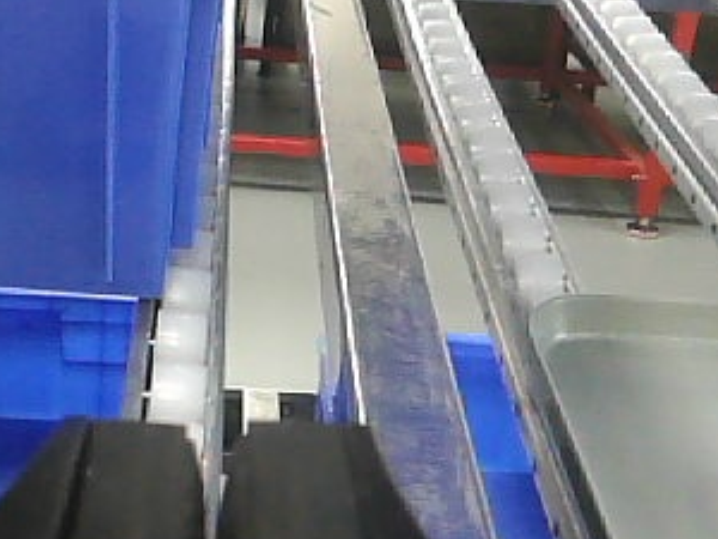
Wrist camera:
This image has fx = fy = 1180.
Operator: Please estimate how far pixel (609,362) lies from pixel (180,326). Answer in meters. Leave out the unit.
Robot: 0.175
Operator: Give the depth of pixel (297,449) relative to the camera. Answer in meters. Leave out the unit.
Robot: 0.107
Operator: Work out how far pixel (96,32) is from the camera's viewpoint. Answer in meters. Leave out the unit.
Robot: 0.416
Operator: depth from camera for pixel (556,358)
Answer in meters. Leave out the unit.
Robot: 0.505
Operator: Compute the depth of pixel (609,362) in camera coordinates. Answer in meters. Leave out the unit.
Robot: 0.506
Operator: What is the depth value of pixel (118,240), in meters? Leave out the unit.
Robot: 0.465
